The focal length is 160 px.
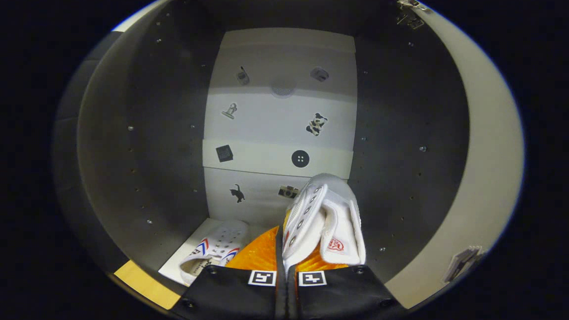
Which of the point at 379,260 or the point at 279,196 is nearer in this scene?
the point at 379,260

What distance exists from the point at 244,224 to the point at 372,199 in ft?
0.990

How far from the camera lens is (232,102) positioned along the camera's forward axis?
334mm

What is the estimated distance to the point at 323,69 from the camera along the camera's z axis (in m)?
0.316

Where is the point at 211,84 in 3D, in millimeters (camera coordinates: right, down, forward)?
(-175, -208, 322)

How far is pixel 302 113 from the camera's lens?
0.338 meters

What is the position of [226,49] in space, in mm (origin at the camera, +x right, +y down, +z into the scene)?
(-152, -326, 303)

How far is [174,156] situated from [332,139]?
32.1cm

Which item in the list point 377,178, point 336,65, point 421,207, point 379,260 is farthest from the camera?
point 336,65

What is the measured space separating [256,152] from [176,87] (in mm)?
231

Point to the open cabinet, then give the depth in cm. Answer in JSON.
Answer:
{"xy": [166, 126], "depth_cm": 20.9}

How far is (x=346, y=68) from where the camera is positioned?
310mm

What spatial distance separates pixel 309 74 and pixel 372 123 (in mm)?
194

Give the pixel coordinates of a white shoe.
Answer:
[322, 223]

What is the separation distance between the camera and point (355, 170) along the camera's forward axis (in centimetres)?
32.1

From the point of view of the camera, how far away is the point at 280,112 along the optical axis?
33.9 cm

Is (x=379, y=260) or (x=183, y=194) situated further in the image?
(x=183, y=194)

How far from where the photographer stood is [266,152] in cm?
35.3

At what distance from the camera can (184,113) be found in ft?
0.836
